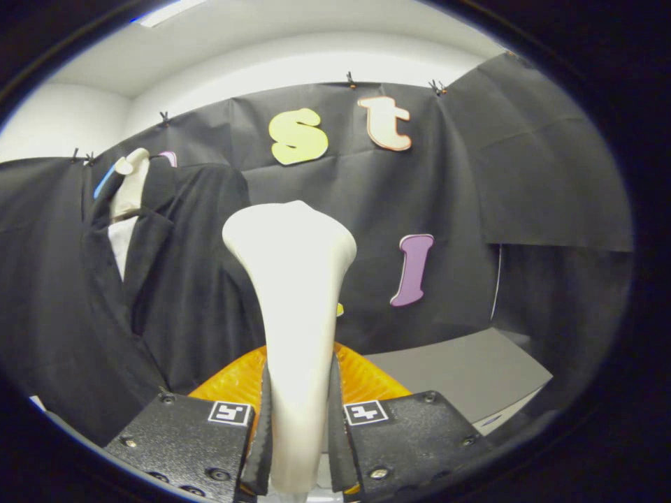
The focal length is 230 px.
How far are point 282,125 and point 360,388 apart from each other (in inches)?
34.73

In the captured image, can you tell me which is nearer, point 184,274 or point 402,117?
point 184,274

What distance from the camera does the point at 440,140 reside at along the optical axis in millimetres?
674

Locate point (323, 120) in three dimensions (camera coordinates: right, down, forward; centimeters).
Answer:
(-2.2, -56.1, 70.5)

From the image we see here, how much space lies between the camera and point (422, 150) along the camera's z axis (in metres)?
0.717

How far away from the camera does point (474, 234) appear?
724mm

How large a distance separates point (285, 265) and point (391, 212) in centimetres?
68.5

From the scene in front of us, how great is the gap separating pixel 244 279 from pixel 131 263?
0.187 meters

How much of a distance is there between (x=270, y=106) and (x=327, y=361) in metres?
0.950

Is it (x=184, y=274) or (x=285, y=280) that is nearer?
(x=285, y=280)

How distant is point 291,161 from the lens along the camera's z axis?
0.702 metres

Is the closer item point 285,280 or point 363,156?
point 285,280

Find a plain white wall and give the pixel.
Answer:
[282,66]

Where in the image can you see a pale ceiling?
(241, 34)

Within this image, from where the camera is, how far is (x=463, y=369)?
0.357 metres

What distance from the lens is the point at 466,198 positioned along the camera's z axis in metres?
0.703

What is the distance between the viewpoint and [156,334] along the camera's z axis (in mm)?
243

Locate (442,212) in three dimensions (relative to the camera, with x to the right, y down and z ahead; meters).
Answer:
(0.404, -0.165, 0.765)

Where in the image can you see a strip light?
[172,11]

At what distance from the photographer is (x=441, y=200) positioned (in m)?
0.756
